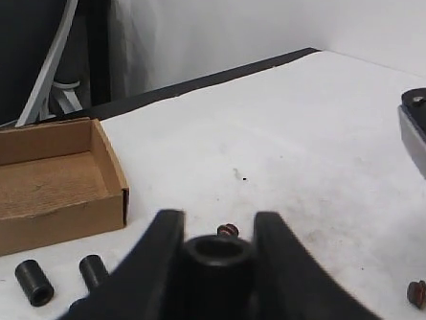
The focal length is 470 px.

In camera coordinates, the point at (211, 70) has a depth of 125.5 cm.
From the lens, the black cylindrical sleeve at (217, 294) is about 10.4 cm away.
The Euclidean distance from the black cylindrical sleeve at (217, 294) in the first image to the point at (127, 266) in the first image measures 2.4 cm.
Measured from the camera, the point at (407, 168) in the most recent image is 54.7 cm away.
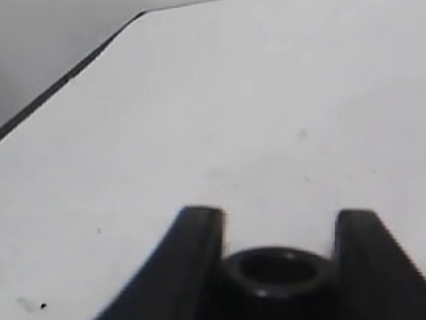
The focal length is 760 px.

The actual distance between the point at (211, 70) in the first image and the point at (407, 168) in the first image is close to 78.4 cm.
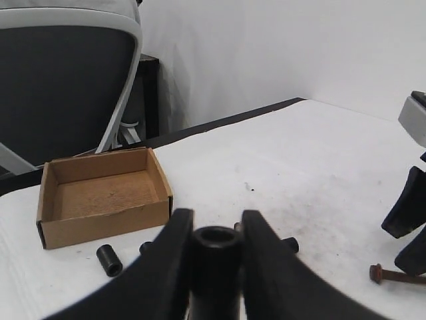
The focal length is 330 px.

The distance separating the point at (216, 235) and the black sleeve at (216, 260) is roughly 0.9 cm.
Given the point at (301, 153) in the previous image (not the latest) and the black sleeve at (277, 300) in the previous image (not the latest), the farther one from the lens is the point at (301, 153) in the previous image (not the latest).
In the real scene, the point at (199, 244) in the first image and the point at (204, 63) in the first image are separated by 119.3 cm, point to point.
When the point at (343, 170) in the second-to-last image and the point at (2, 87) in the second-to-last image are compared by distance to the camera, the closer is the point at (343, 170) in the second-to-last image.
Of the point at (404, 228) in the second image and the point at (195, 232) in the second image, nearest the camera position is the point at (195, 232) in the second image.
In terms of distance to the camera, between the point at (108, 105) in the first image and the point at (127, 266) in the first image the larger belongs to the point at (108, 105) in the first image.
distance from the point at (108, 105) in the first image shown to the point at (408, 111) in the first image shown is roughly 47.4 cm
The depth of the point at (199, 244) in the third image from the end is 11.0 cm.
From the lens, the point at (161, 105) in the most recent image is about 167.6 cm away.
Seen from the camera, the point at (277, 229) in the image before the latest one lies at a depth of 46.4 cm.
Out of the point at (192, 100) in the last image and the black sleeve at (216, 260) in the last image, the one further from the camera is the point at (192, 100) in the last image.
